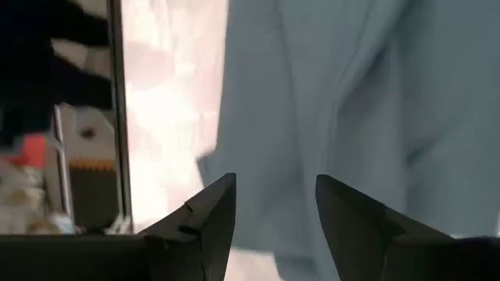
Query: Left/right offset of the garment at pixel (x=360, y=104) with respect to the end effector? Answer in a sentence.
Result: Compared with the fingertips, the garment at pixel (x=360, y=104) sits off to the side by 68 millimeters to the right.
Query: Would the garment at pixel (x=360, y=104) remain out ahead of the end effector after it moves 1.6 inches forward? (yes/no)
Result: yes
